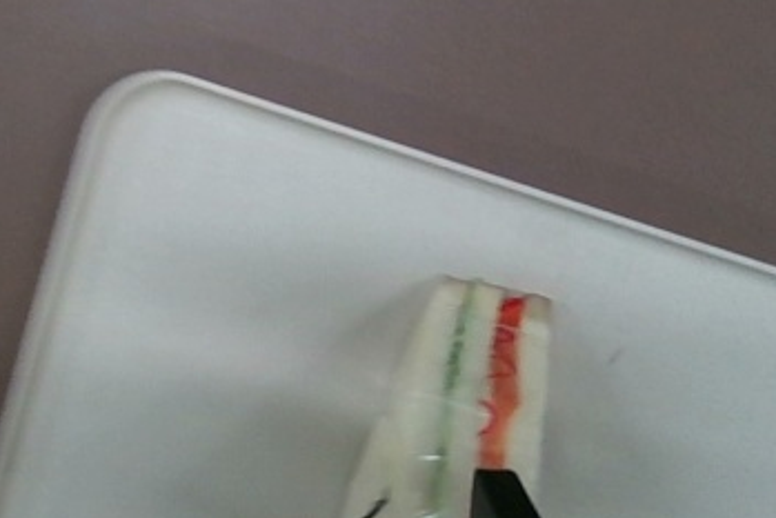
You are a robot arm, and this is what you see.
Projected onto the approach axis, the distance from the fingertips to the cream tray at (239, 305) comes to 0.204 metres.
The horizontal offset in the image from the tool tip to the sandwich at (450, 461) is 0.071 metres right.
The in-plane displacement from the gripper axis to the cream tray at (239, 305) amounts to 0.008 metres left and 0.025 metres down.
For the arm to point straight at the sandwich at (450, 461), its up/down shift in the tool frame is 0.063 metres down.
